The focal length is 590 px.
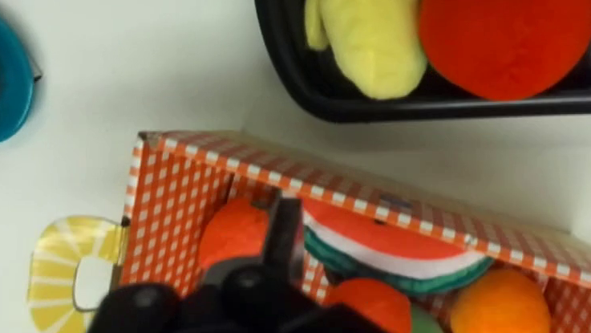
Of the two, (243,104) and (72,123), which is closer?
(243,104)

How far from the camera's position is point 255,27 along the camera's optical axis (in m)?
0.358

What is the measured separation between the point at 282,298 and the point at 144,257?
0.766 feet

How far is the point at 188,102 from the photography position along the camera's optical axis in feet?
1.265

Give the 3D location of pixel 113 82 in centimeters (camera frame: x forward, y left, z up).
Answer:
(39.4, 11.8, 5.5)

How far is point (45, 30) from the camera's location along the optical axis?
1.296ft

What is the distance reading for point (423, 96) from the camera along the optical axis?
32.0 cm

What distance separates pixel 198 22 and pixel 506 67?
19.8 centimetres

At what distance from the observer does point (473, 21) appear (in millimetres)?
244

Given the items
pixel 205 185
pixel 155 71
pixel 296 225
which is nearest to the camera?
pixel 296 225

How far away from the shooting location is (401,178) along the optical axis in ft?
1.196

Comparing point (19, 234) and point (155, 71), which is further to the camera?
point (19, 234)

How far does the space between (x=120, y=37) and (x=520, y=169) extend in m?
0.263

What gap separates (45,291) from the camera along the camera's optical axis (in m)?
0.315

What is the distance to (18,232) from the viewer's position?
0.451 metres

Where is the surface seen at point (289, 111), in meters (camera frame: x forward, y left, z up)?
(0.370, 0.004, 0.035)

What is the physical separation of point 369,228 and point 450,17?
127 mm

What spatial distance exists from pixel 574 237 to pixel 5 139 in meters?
0.376

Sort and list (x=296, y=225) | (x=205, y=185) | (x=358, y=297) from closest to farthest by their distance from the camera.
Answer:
1. (x=296, y=225)
2. (x=358, y=297)
3. (x=205, y=185)

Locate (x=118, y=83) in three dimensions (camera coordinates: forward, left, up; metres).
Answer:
(0.394, 0.115, 0.054)

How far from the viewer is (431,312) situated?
1.232 ft

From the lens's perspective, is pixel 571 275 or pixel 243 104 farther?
pixel 243 104

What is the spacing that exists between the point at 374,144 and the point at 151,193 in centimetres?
13.6
